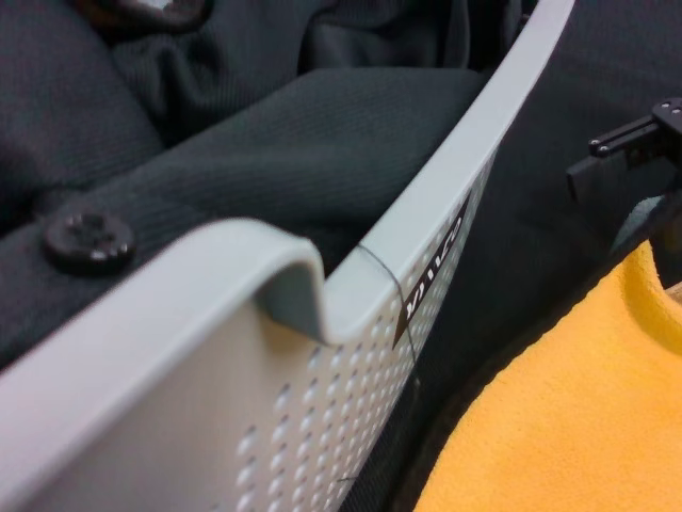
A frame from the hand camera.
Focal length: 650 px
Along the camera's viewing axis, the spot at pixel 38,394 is 0.051 meters out.
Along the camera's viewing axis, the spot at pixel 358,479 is 0.251 meters out.
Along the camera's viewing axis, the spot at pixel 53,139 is 0.120 meters out.
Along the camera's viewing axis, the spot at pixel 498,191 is 0.399 meters out.
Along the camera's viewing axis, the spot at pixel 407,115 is 0.153 meters out.
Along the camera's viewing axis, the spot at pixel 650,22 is 0.600 meters out.
